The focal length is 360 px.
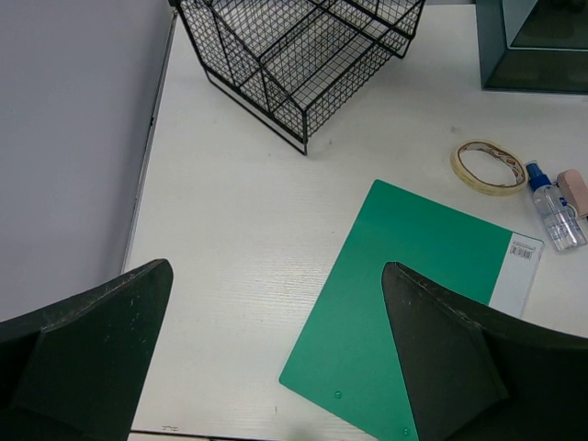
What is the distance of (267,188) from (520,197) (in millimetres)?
363

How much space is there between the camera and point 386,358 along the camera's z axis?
448 mm

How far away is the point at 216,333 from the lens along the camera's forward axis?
481 mm

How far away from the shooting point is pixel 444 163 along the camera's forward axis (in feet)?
1.740

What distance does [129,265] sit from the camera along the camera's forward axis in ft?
1.717

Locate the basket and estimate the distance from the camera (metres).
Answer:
(303,55), 0.609 metres

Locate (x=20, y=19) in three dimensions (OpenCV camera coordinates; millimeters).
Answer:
(-279, -214, 368)

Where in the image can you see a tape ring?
(487,167)

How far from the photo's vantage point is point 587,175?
0.506 m

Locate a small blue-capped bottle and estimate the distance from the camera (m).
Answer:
(556, 205), 0.469 m

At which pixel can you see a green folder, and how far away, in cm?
[367,303], 47.3 cm

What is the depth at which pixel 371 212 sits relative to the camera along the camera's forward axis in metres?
0.514

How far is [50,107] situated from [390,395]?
52.7 cm

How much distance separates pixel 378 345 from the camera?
454 millimetres

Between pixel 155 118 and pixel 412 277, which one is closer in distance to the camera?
pixel 412 277

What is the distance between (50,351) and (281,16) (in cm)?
69.5

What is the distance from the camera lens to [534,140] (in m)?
0.530

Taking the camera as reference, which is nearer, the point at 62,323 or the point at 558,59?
the point at 62,323

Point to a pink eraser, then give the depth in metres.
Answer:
(576,190), 0.466 metres

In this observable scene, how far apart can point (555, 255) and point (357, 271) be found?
265mm

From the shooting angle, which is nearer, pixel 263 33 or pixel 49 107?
pixel 49 107

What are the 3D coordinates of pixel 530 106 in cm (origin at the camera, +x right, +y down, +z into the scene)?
(37.1, -18.6, 54.8)
